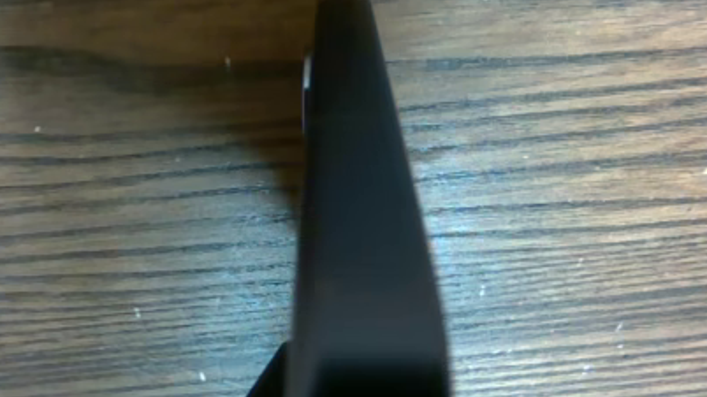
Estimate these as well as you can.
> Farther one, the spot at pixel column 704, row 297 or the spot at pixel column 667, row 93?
the spot at pixel column 704, row 297
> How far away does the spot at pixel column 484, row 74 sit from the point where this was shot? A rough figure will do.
about 4 in
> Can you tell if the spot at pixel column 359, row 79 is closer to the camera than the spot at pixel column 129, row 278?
yes
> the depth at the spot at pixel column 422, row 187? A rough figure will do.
about 4 in
